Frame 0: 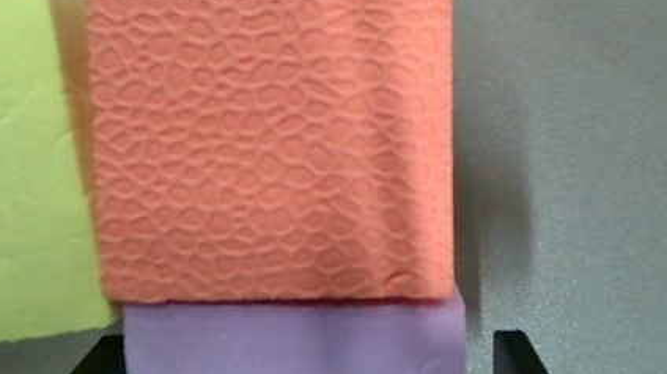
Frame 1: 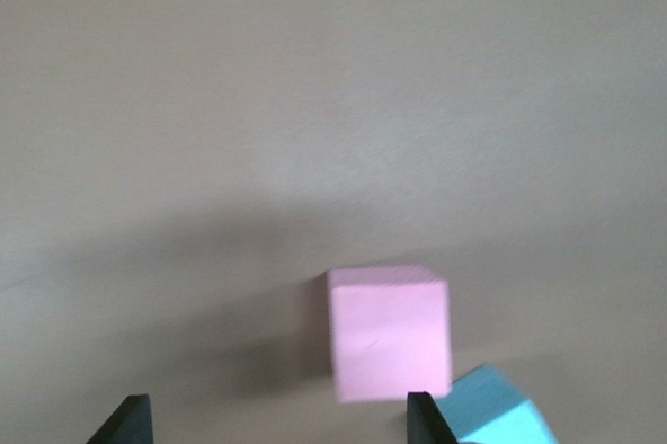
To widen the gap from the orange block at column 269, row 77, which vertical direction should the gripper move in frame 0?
Down.

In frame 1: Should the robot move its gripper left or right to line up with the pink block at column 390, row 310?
Right.

